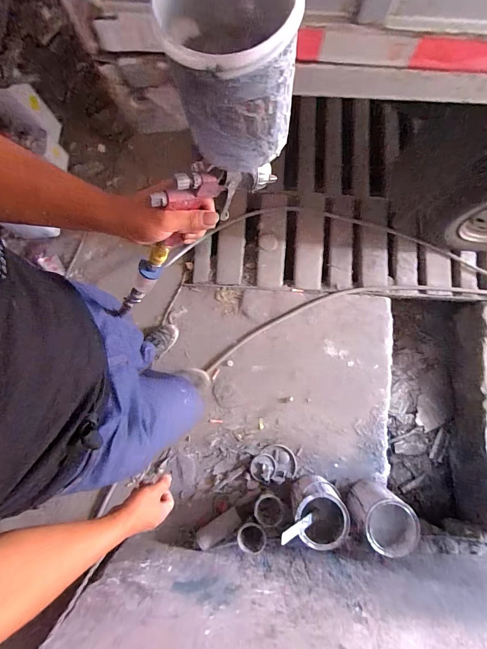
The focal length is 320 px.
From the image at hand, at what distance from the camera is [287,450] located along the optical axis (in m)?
1.247

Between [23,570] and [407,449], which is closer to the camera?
[23,570]

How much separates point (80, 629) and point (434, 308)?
5.482 feet

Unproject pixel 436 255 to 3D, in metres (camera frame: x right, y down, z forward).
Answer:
(0.838, -0.299, 1.403)

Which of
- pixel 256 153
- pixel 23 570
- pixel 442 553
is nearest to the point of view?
pixel 256 153

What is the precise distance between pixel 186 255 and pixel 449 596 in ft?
4.754

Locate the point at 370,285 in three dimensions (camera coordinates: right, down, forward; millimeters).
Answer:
(531, -163, 1352)

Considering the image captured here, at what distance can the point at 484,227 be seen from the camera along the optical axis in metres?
1.182

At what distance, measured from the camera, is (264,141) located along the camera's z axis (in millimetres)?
264

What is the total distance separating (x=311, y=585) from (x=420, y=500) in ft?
2.441

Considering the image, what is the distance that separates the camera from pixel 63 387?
320 millimetres

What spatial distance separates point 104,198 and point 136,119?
41.0 cm

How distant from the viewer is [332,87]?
57.0cm

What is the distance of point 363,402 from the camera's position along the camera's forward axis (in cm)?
125.4

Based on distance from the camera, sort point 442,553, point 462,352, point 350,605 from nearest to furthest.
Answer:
point 350,605 < point 442,553 < point 462,352

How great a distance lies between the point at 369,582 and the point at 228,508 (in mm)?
501

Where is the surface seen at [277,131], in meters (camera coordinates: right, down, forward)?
(0.028, -0.158, 0.264)

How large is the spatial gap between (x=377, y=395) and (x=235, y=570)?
2.562 feet

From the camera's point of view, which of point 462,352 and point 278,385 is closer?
point 278,385

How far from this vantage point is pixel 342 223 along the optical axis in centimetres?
137.4

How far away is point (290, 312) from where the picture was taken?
4.365 ft

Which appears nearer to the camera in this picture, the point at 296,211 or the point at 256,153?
the point at 256,153

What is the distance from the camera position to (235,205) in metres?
1.361
